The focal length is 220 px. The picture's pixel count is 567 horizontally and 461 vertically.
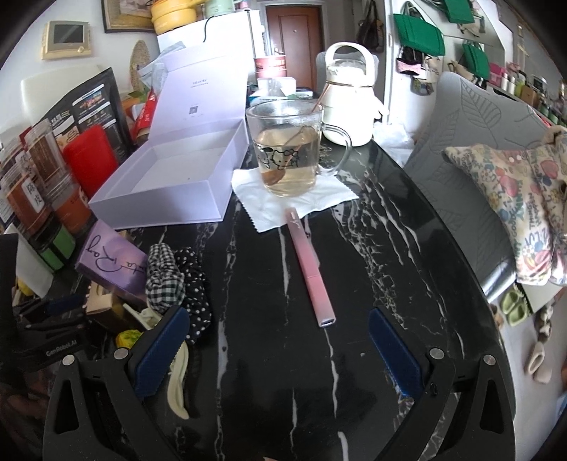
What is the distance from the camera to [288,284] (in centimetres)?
19.3

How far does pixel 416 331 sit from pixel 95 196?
0.446 metres

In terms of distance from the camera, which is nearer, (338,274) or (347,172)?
(338,274)

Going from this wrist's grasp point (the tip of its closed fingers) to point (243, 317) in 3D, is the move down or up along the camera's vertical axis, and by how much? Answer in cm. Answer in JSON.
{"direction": "down", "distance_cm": 2.7}

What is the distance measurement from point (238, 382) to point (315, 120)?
9.83 inches

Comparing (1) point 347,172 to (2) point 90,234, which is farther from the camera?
(1) point 347,172

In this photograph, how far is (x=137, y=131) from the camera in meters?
0.385

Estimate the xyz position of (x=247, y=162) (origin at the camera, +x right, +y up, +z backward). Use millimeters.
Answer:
(-52, 136, -352)

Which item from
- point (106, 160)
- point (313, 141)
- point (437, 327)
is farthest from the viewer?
point (106, 160)

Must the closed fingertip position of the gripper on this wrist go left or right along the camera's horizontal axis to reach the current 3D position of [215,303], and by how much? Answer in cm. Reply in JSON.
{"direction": "left", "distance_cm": 5.8}

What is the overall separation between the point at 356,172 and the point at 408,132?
204.4 cm

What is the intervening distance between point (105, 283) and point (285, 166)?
21.5 centimetres

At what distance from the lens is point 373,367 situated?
13.5 cm

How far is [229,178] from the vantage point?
0.286 m

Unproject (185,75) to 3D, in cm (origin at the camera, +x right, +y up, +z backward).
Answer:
(-22.8, 40.8, -38.1)

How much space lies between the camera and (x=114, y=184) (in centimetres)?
29.5

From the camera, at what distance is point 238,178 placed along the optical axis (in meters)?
0.304

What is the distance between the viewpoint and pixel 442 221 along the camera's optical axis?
8.90 inches

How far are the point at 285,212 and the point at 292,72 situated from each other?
3981 millimetres

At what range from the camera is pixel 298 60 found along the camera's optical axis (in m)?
2.759

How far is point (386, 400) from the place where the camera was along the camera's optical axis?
0.115 m

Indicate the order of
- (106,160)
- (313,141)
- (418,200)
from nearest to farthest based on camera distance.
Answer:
(313,141)
(418,200)
(106,160)

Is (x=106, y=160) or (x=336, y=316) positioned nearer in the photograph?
(x=336, y=316)

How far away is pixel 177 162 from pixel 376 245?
1.255 feet

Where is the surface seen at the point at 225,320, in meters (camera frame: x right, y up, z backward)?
(-0.045, -0.067, -0.175)

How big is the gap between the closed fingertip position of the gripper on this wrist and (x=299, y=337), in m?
0.052

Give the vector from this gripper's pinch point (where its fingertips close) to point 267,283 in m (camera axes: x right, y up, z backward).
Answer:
(-0.011, -0.001, -0.067)
